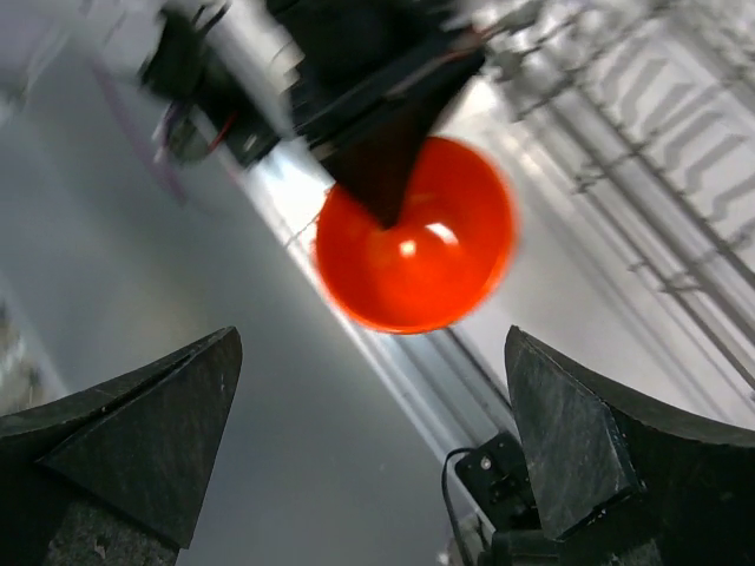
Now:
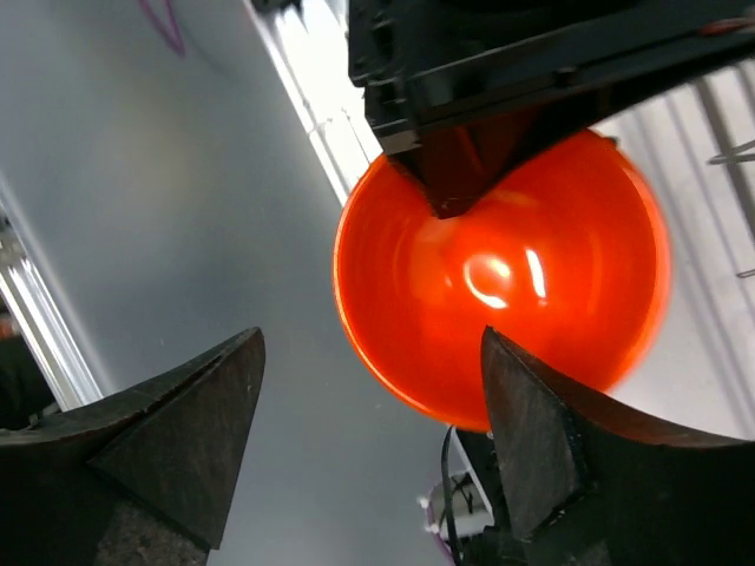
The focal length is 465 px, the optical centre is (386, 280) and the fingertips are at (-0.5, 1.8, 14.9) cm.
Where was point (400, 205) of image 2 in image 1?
[354, 229]
